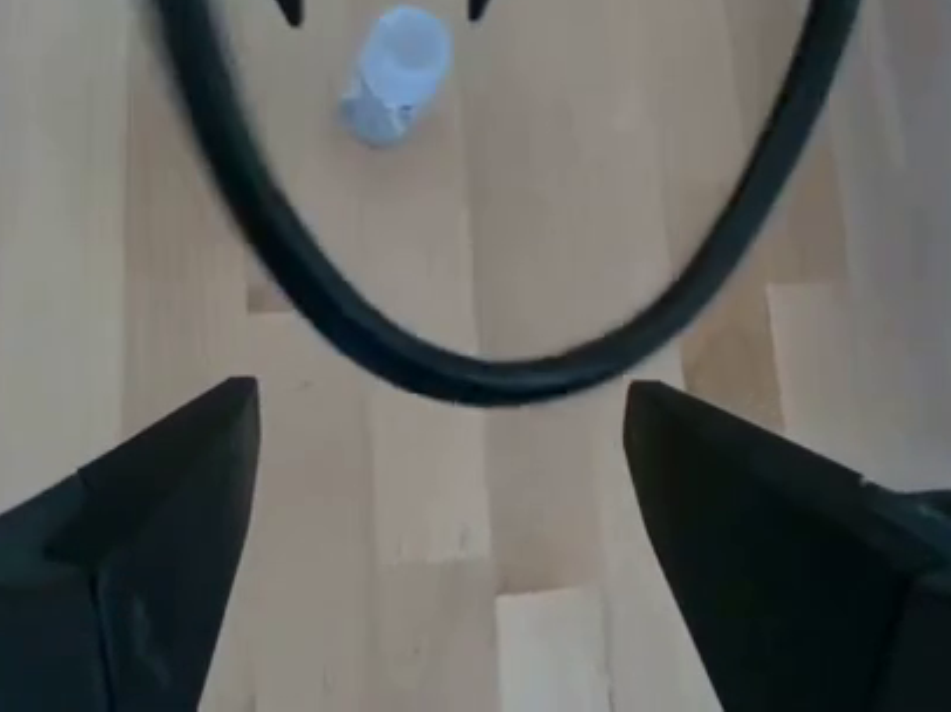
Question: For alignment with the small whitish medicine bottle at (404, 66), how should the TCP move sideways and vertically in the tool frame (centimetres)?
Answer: 0.2 cm left and 3.3 cm up

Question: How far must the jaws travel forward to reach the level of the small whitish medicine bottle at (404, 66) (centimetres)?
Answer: 18.8 cm

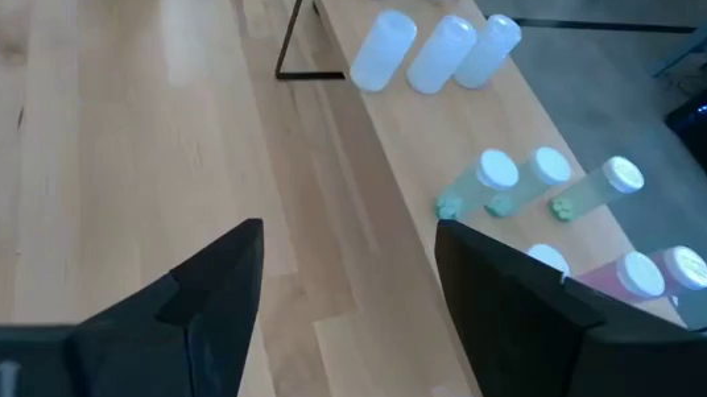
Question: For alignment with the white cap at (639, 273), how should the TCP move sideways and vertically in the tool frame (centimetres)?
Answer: 18.4 cm right and 9.2 cm down

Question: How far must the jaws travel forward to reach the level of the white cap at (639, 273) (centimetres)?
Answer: 11.6 cm

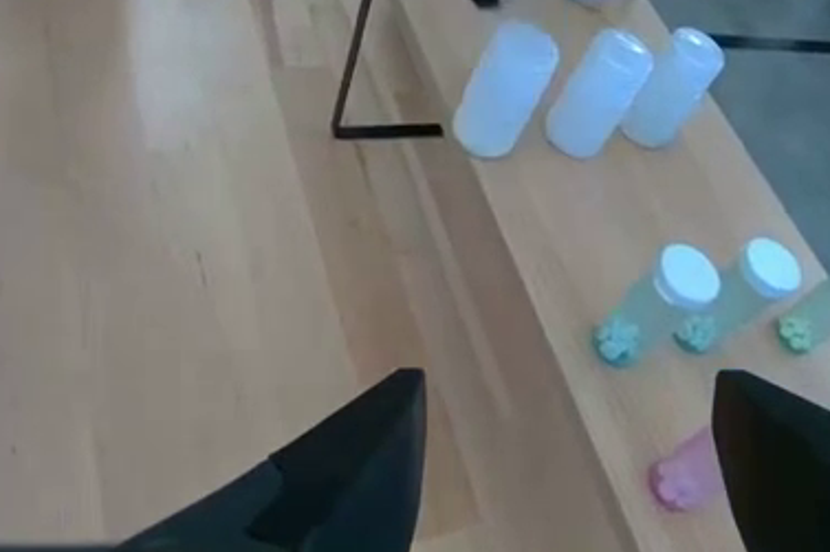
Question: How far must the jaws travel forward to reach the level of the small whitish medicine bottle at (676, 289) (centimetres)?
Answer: 15.6 cm

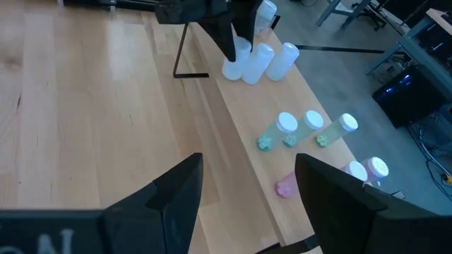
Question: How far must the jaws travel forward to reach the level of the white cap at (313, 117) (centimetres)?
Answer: 18.7 cm

